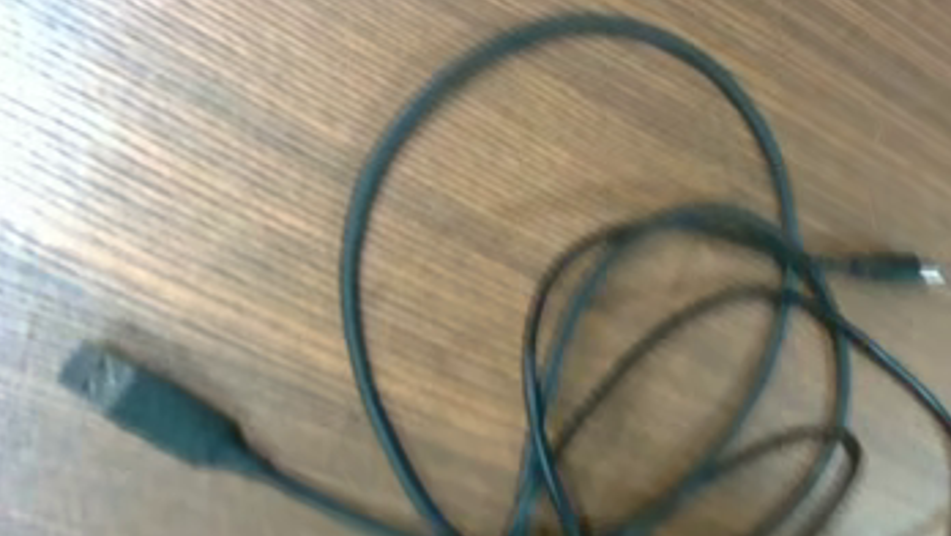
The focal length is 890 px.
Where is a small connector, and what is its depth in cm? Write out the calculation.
Location: (143, 397)
Edge pixels: (70, 360), (253, 464)
Size in the image = sqrt((253 - 70)**2 + (464 - 360)**2) = 210 px
Real size ~ 4.8 cm
Depth = focal length * real size / size in the image = 890 * 4.8 / 210 = 20.3 cm
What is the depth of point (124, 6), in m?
0.203
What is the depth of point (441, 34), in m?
0.227
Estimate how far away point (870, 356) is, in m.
0.280
